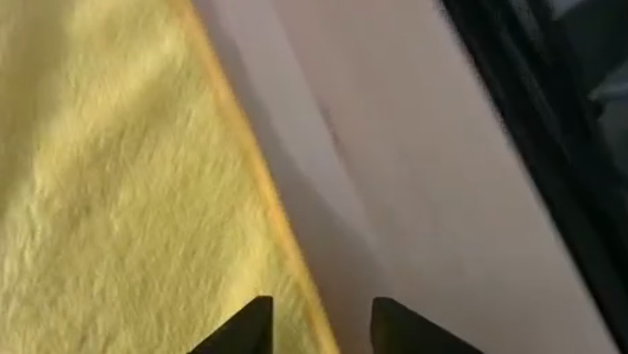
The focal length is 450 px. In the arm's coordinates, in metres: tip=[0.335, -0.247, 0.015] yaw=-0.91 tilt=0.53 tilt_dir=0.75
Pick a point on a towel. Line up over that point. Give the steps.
Towel: pixel (65, 224)
Going straight down, the gripper lands at: (327, 320)
Error right in the picture ≈ -0.084 m
Error up in the picture ≈ 0.031 m
Picture right, in the arm's axes = (cos(yaw), sin(yaw)) = (cos(-0.91), sin(-0.91)) = (0.614, -0.790)
Picture up, in the arm's axes = (-sin(yaw), cos(yaw)) = (0.790, 0.614)
Move = error right × picture right + error up × picture up = -0.084 × (0.614, -0.790) + 0.031 × (0.790, 0.614) = (-0.027, 0.085) m
Goal = tip + move = (0.335, -0.247) + (-0.027, 0.085) = (0.308, -0.162) m
Length of the move = √((-0.027)² + 0.085²) = 0.089 m
Already lined up (within 0.02 m)? 0.089 ≥ 0.02, so no
